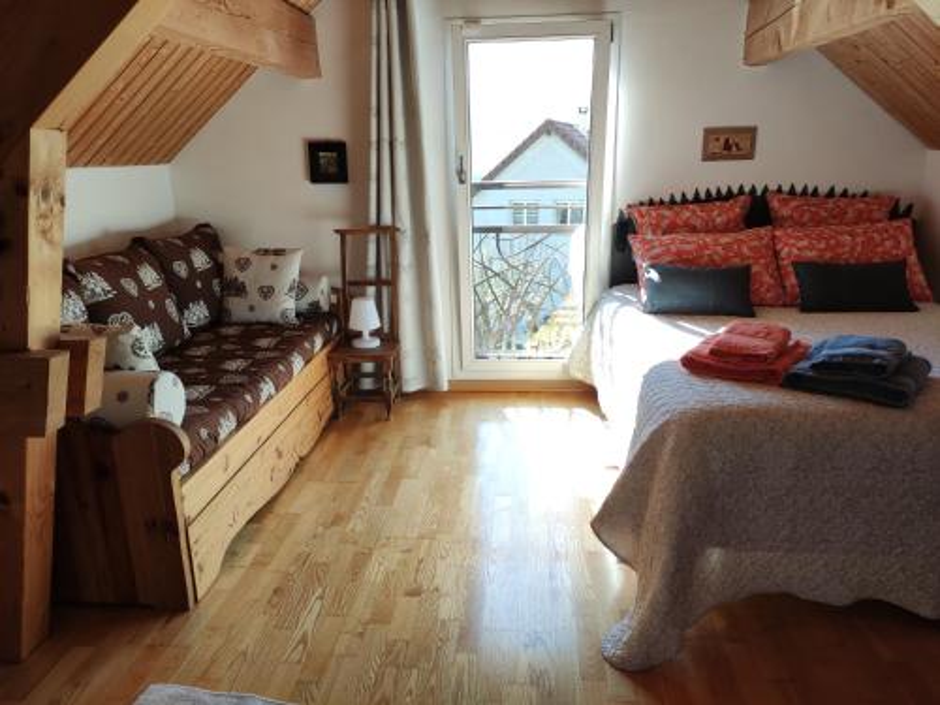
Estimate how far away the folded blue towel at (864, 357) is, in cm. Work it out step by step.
Opposite edges: (808, 352), (909, 356)
True span ≈ 27.9 cm
Apparent span = √((909 − 808)² + (356 − 352)²) = 101 px
Focal length ≈ 680 px
Distance from the camera = focal length × true span / apparent span = 680 × 27.9 / 101 = 187.8 cm
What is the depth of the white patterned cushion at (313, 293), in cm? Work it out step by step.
Opposite edges: (313, 272), (313, 312)
True span ≈ 19.8 cm
Apparent span = 312 − 272 = 40 px
Distance from the camera = focal length × true span / apparent span = 680 × 19.8 / 40 = 336.6 cm
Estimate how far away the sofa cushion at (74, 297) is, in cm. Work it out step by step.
Opposite edges: (67, 262), (67, 325)
True span ≈ 22.0 cm
Apparent span = 325 − 262 = 63 px
Distance from the camera = focal length × true span / apparent span = 680 × 22.0 / 63 = 237.5 cm
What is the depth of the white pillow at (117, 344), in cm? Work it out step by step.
Opposite edges: (61, 327), (159, 369)
True span ≈ 32.0 cm
Apparent span = √((159 − 61)² + (369 − 327)²) = 107 px
Distance from the camera = focal length × true span / apparent span = 680 × 32.0 / 107 = 203.4 cm
